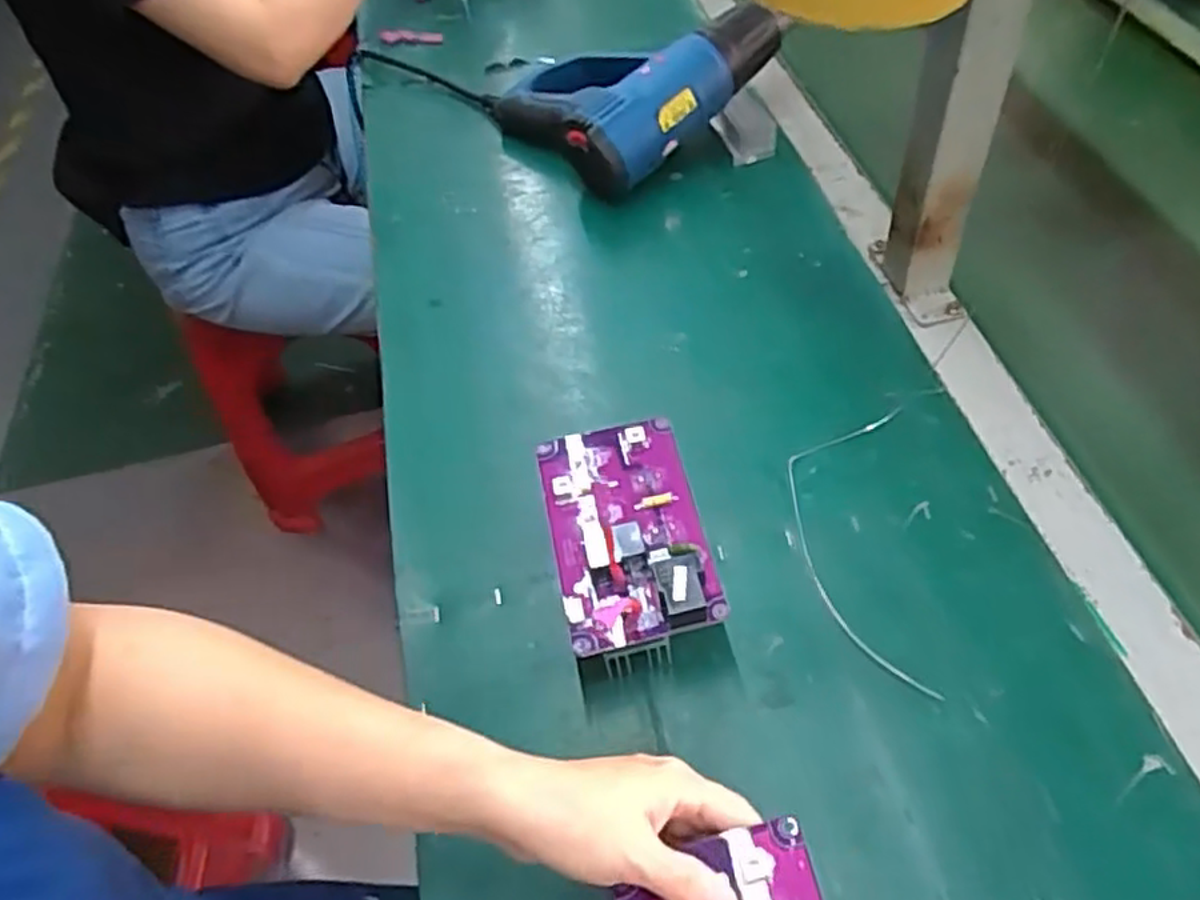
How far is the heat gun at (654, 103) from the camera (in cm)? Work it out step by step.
Edge pixels: (582, 184), (773, 14)
Real size ≈ 24.0 cm
Apparent size = √((773 − 582)² + (184 − 14)²) = 256 px
Focal length ≈ 820 px
Distance from the camera = focal length × real size ÷ apparent size = 820 × 24.0 ÷ 256 = 76.9 cm
